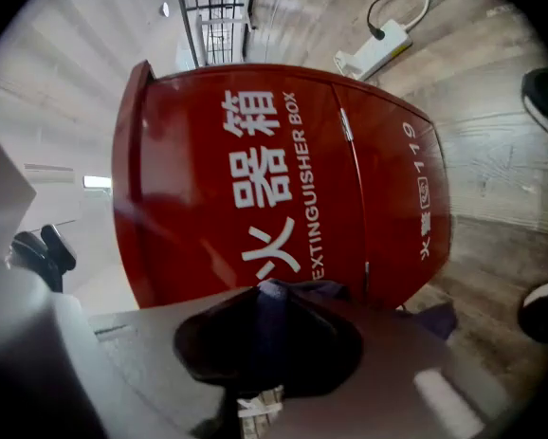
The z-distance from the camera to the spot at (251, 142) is 10.4 cm.
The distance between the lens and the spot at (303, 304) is 7.8 cm.
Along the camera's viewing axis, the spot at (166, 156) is 8.7 cm out.
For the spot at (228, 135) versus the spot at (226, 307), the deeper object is the spot at (228, 135).
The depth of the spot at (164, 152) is 8.6 cm.
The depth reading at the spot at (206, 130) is 9.2 cm.
